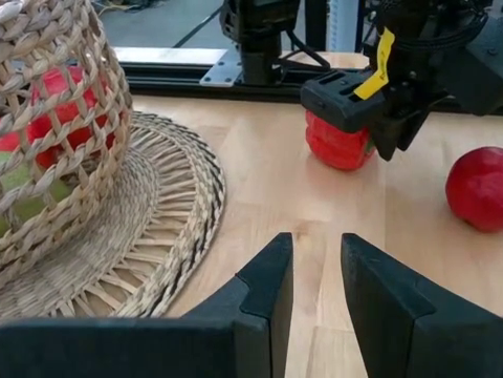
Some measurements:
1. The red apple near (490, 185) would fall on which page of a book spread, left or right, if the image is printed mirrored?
left
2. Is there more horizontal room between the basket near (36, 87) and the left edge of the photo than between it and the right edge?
no
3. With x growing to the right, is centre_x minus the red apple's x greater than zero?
no
